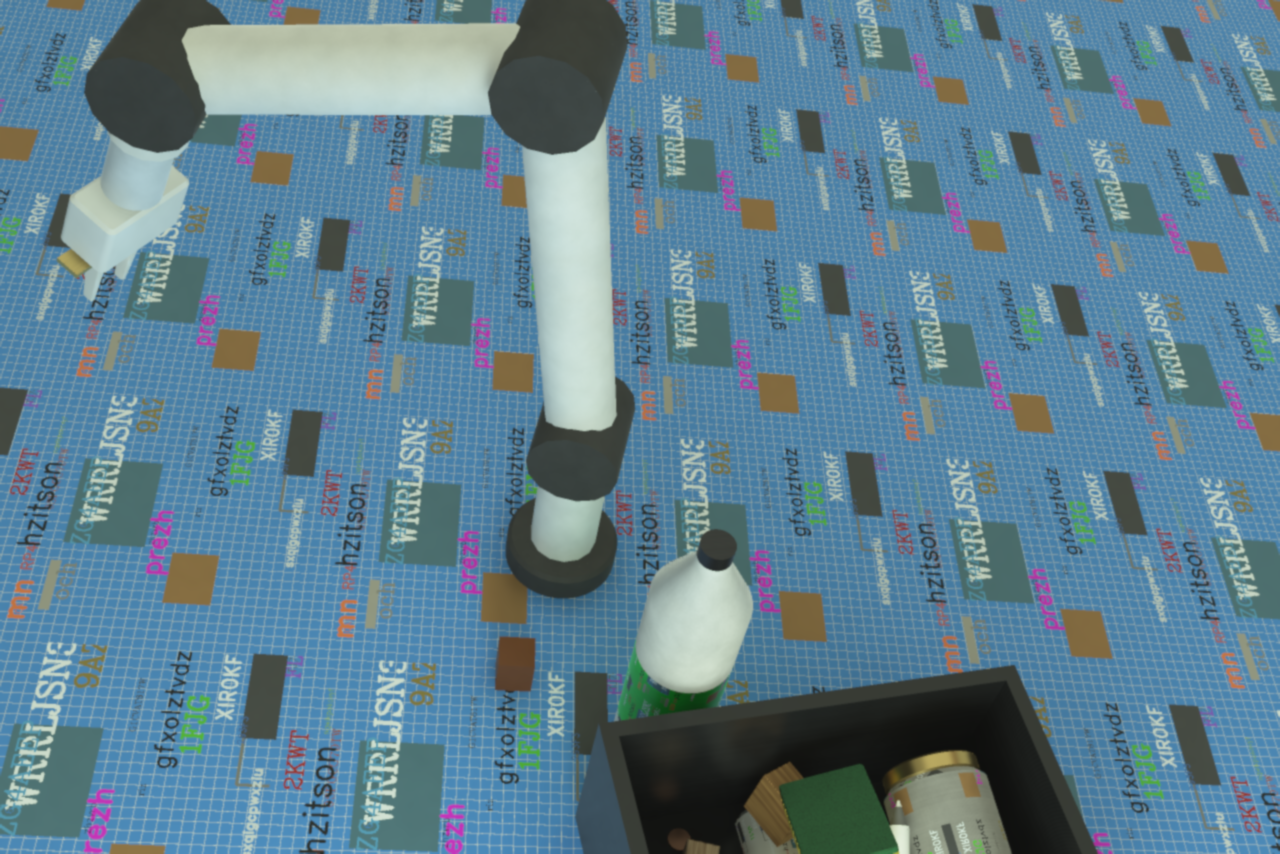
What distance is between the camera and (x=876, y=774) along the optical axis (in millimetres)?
1440

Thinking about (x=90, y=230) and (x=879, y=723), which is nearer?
(x=90, y=230)

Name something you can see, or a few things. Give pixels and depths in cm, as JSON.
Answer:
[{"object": "jar", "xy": [946, 804], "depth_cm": 125.9}, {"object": "bottle", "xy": [688, 632], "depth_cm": 124.7}]

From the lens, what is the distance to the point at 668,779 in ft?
4.401

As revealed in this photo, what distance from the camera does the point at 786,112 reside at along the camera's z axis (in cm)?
210.5

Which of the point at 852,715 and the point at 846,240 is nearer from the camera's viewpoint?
the point at 852,715

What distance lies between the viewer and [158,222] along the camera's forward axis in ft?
4.308

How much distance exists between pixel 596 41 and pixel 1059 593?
85.0cm

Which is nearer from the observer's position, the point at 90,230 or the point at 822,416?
the point at 90,230

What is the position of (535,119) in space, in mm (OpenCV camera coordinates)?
(-75, -222, 1107)

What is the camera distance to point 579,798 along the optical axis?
1.401m

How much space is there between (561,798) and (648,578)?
26.4 cm

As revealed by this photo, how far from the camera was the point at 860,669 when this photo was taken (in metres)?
1.536

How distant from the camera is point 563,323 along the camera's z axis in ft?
4.186

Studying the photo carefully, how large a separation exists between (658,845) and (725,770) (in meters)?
0.097

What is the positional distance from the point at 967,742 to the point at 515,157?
951 millimetres

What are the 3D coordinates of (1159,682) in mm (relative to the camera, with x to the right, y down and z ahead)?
(534, 263, 1580)

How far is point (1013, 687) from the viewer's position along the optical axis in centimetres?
134.4
